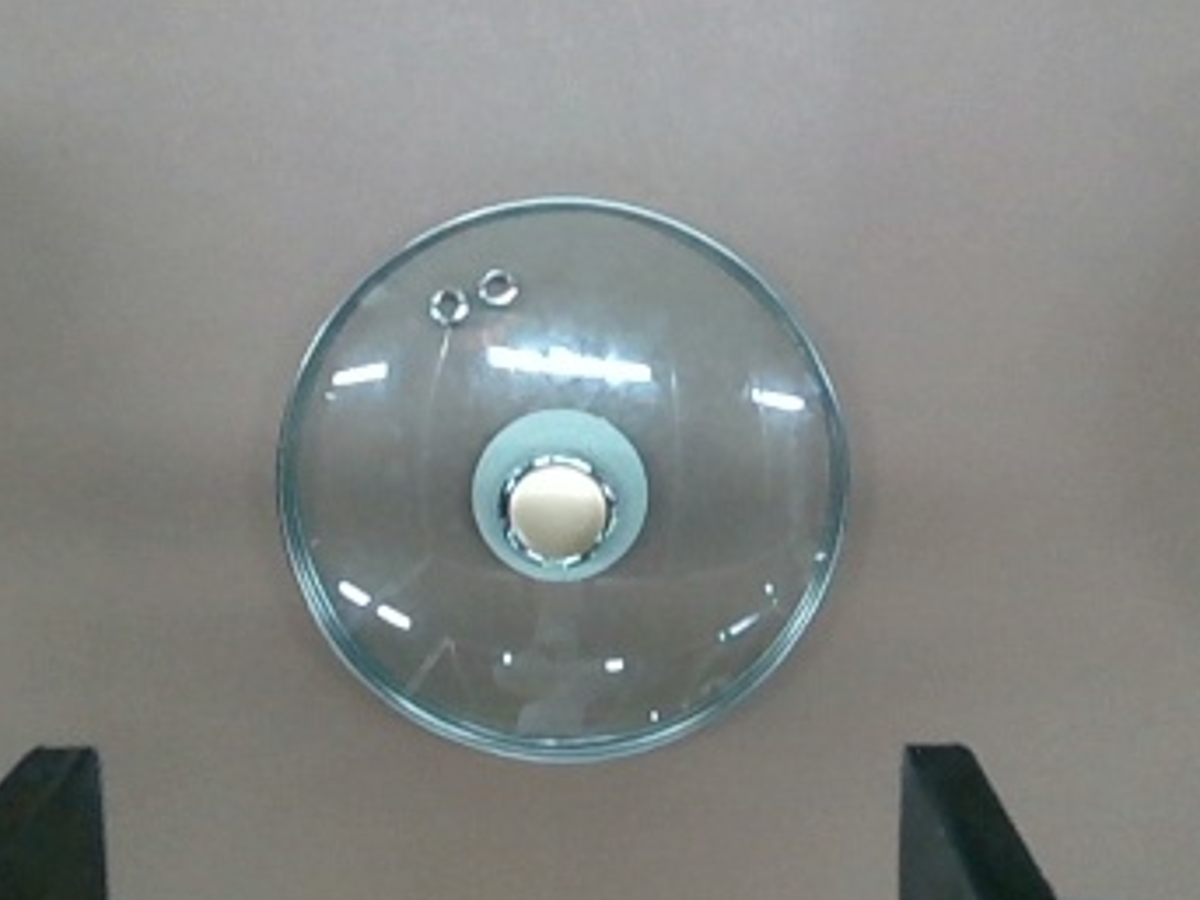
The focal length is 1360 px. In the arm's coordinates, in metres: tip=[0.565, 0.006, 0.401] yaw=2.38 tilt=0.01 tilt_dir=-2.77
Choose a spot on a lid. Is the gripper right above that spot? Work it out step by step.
Lid: at (561, 457)
Going straight down, the gripper lands at: (565, 334)
Offset right in the picture ≈ -0.002 m
Offset up in the picture ≈ -0.045 m
Picture right, in the arm's axes = (cos(yaw), sin(yaw)) = (cos(2.38), sin(2.38)) = (-0.724, 0.690)
Picture up, in the arm's axes = (-sin(yaw), cos(yaw)) = (-0.690, -0.724)
Move = offset right × picture right + offset up × picture up = -0.002 × (-0.724, 0.690) + (-0.045) × (-0.690, -0.724) = (0.032, 0.031) m
Target = tip + move = (0.565, 0.006) + (0.032, 0.031) = (0.597, 0.037) m
Length of the move = √(0.032² + 0.031²) = 0.045 m
Lined up (within 0.02 m)? 0.045 ≥ 0.02, so no
